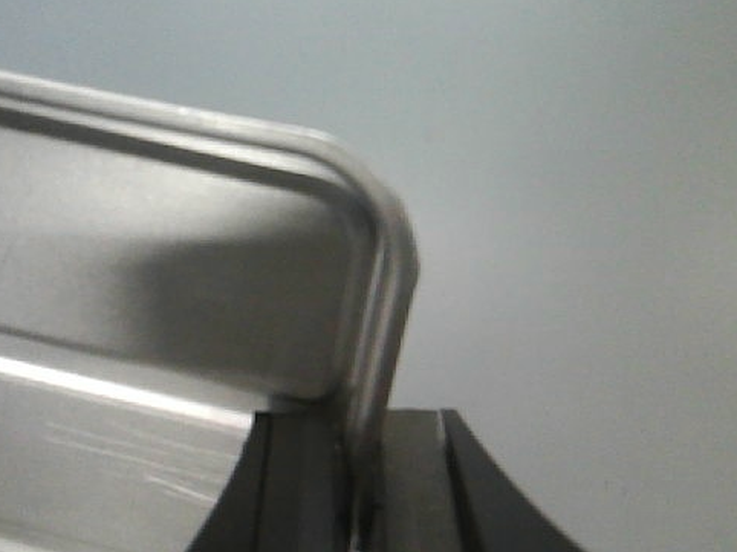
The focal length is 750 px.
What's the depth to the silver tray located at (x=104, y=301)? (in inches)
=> Roughly 5.1 in.
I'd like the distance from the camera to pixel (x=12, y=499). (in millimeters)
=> Roughly 147 mm.
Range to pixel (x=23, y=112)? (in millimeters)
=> Roughly 120 mm.
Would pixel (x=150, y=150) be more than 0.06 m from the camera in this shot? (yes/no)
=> Yes.
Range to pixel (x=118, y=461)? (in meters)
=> Roughly 0.141 m.
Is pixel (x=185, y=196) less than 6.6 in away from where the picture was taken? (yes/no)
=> Yes.
